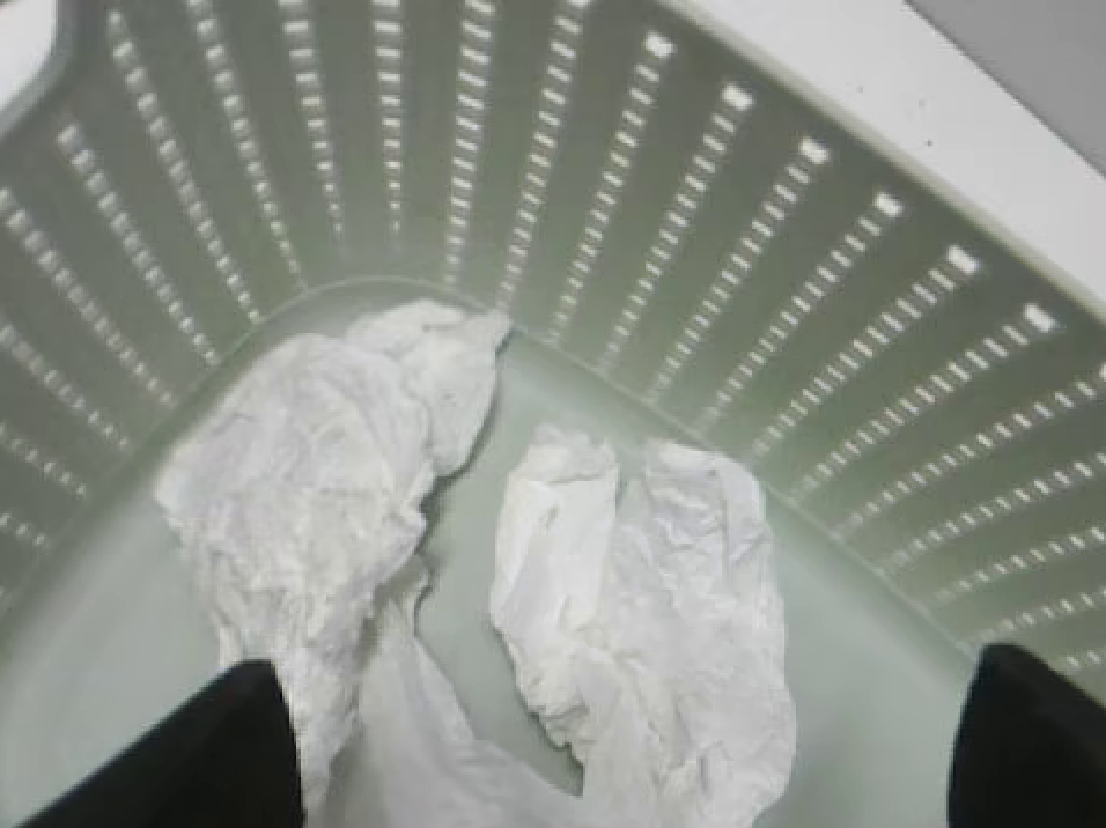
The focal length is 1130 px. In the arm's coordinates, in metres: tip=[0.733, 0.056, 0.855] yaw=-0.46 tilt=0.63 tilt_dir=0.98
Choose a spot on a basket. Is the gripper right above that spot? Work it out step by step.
Basket: at (220, 179)
Where the gripper would land: (590, 746)
Error right in the image ≈ -0.056 m
Error up in the image ≈ 0.081 m
Image right, in the arm's axes = (cos(yaw), sin(yaw)) = (cos(-0.46), sin(-0.46)) = (0.896, -0.444)
Image up, in the arm's axes = (-sin(yaw), cos(yaw)) = (0.444, 0.896)
Move = error right × image right + error up × image up = -0.056 × (0.896, -0.444) + 0.081 × (0.444, 0.896) = (-0.014, 0.097) m
New position = tip + move = (0.733, 0.056) + (-0.014, 0.097) = (0.719, 0.153) m
Distance to move = √((-0.014)² + 0.097²) = 0.098 m
Lined up (within 0.02 m)? 0.098 ≥ 0.02, so no
